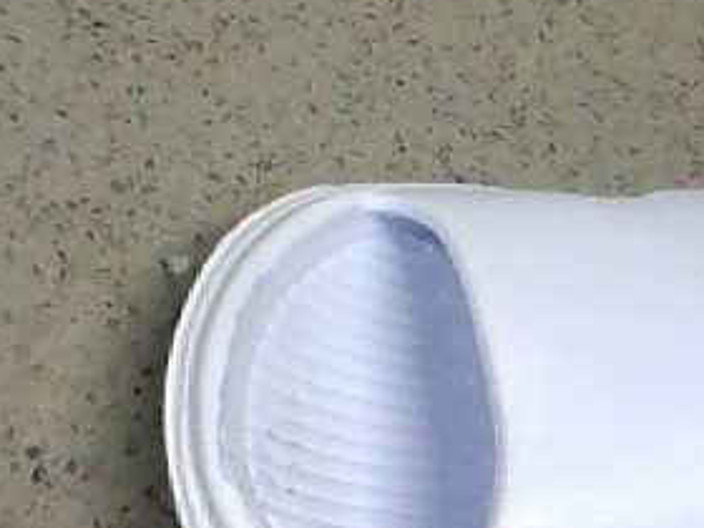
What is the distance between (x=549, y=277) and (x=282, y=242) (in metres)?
0.046

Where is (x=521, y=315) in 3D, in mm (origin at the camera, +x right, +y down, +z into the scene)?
(28, 9, 206)

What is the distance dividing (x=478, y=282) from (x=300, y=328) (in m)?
0.031

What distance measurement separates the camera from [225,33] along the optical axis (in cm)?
26.6

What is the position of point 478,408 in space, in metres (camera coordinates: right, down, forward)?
(0.022, 0.025, 0.212)

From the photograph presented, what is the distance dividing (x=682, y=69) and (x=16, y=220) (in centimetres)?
18.7

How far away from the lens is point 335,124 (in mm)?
269

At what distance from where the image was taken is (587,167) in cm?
29.8

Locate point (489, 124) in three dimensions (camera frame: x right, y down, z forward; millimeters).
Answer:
(32, -32, 289)

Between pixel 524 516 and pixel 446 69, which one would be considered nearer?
pixel 524 516

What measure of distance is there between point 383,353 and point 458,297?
0.017m

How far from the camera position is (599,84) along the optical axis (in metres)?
0.313

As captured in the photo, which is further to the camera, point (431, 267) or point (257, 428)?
point (431, 267)

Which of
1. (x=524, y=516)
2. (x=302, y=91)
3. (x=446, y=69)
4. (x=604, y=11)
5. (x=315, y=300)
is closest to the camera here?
(x=524, y=516)

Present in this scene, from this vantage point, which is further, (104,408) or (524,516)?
(104,408)

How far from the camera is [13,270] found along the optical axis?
0.219 metres

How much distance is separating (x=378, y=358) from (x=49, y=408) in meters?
0.057

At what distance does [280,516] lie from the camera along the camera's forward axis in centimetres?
18.6

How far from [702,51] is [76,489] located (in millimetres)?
215

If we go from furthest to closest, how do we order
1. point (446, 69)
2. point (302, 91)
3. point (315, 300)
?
point (446, 69) > point (302, 91) > point (315, 300)

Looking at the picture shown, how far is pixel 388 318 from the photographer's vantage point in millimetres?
219

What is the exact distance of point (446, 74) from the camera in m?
0.291

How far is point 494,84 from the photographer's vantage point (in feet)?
0.973
